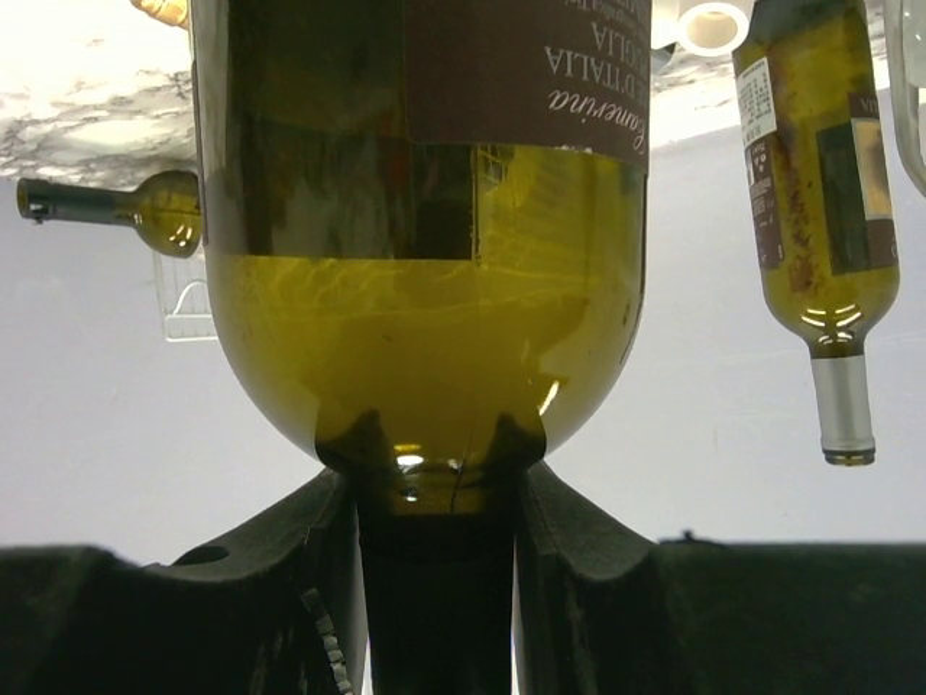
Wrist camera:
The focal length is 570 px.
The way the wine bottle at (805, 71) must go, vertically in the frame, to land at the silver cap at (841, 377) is down.
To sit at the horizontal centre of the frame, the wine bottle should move left.
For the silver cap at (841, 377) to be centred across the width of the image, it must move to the left.
